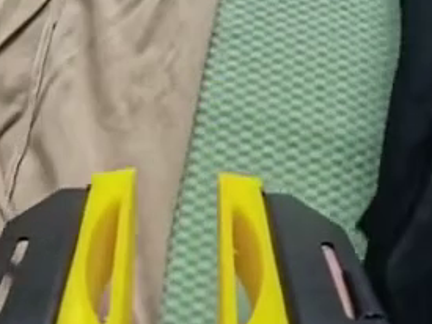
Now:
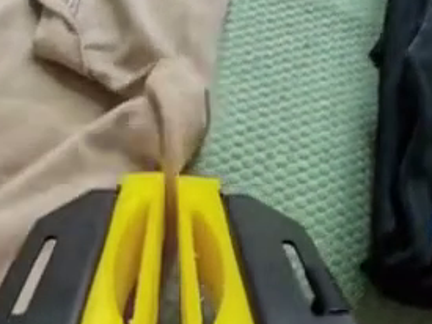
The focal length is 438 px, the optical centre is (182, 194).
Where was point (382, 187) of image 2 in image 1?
out of view
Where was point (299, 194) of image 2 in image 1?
out of view
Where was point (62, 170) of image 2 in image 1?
out of view
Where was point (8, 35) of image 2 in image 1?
out of view
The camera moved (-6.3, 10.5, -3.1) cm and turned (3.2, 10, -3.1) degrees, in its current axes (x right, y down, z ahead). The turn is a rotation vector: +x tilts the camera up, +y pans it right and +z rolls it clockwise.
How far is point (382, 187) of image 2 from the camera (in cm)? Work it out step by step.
Same point in image 1: out of view, so can't triangulate
Depth by eye ≈ 18.2 cm
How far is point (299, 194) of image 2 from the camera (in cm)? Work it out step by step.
Same point in image 1: out of view, so can't triangulate
Depth by eye ≈ 22.3 cm
